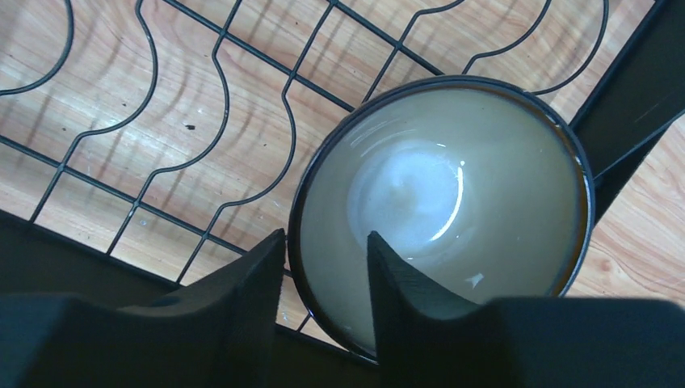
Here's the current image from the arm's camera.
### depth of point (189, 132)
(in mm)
184

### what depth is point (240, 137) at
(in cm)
18.8

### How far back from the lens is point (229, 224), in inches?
7.9

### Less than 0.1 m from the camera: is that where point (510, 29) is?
No

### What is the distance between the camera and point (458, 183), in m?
0.154

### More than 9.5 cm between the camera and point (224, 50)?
Yes

